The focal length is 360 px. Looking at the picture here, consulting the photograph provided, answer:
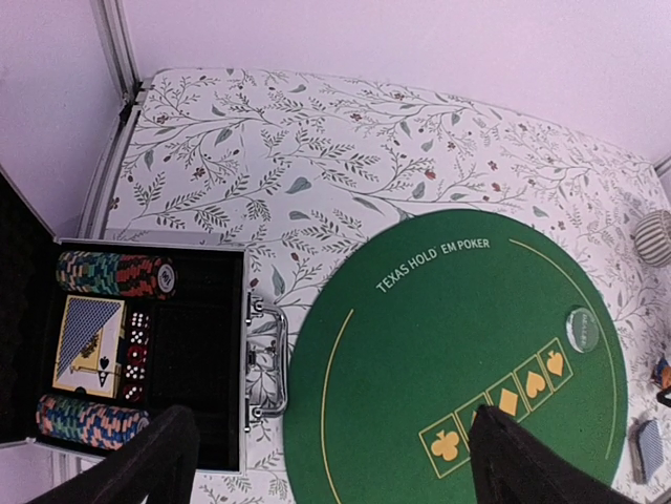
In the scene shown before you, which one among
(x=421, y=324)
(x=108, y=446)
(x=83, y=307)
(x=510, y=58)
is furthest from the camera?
(x=510, y=58)

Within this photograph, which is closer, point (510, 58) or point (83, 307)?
point (83, 307)

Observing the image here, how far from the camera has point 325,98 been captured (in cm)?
47.2

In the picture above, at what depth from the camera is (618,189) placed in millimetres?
549

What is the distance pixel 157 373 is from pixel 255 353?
0.10m

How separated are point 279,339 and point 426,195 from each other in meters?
0.25

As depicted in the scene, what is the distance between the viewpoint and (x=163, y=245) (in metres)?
0.31

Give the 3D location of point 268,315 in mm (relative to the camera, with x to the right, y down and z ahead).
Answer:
(-61, 65, 337)

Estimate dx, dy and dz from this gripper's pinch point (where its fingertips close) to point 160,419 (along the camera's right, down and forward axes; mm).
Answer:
(-45, -7, -14)

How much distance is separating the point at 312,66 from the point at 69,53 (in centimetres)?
33.3

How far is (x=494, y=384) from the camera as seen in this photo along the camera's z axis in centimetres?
34.6

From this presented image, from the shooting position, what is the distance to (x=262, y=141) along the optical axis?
420mm

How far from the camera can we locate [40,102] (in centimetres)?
25.9

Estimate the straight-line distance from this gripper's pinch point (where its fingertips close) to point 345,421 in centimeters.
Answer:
24.0

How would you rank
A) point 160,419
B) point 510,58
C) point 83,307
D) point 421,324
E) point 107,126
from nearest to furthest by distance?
1. point 160,419
2. point 83,307
3. point 421,324
4. point 107,126
5. point 510,58

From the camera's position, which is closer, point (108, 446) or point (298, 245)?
point (108, 446)

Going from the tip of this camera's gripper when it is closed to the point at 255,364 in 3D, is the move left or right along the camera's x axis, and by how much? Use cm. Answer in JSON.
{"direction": "left", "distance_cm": 6.6}

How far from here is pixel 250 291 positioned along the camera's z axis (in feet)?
1.03

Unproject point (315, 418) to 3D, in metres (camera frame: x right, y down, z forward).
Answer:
(-0.016, 0.156, 0.303)

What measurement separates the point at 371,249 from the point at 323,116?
0.649 feet

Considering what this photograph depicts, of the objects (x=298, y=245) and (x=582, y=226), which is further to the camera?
(x=582, y=226)

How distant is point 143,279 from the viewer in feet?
0.94

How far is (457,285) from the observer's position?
1.271 feet

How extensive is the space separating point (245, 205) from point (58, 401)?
27.7 cm

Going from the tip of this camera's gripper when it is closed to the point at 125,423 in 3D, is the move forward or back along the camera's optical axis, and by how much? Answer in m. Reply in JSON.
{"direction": "forward", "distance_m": 0.140}

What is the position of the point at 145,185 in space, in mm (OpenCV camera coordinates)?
(-214, -71, 367)

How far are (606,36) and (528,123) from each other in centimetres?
22.0
